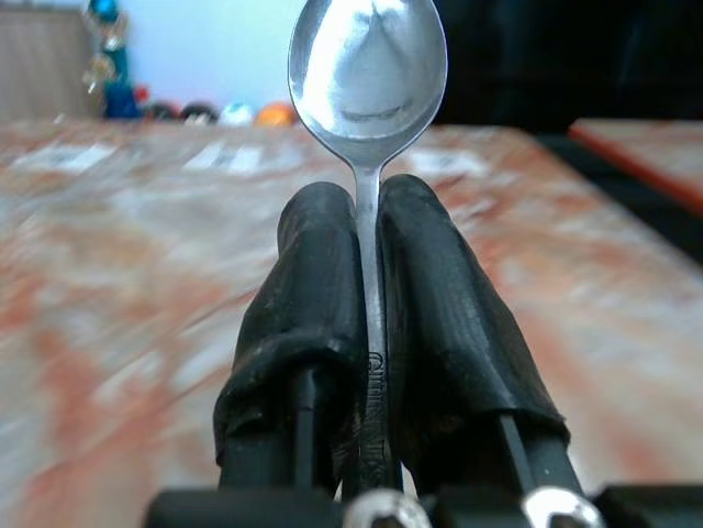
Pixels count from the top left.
Q1. Camera-to-pixel (73, 315) range? Roughly is fine. Reply in plain English.
A1. The depth is 12 inches.

Q2. Could you estimate how far pixel (632, 430) is from the camera? Roughly is fine. Reply in plain English.
A2. Looks like 9 inches.

Q3. Please report the distance between the lens and pixel (37, 251). Roughly is fine. Reply in plain English.
A3. Estimated at 15 inches.

Q4. Order pixel (305, 108) and pixel (650, 341) by distance to the camera: which is closest? Reply in plain English.
A4. I'd say pixel (305, 108).

Q5. I need to know if pixel (326, 95) is closer than 3 inches to the camera. Reply YES or NO.
A5. NO.

Q6. Estimate the camera's range to pixel (54, 343). Roughly is fine. Reply in plain English.
A6. 11 inches, roughly.

